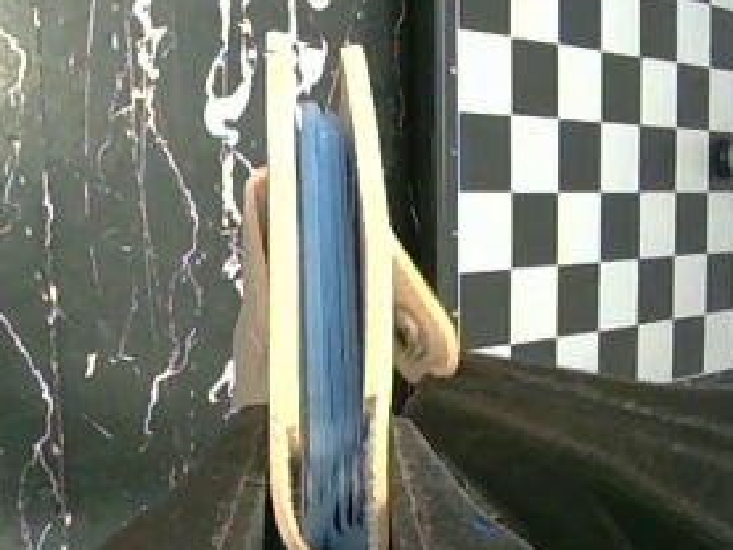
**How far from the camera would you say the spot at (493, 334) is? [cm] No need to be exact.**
Roughly 48 cm from the viewpoint.

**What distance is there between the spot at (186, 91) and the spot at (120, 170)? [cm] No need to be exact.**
My estimate is 4 cm.

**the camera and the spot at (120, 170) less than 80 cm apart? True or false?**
true

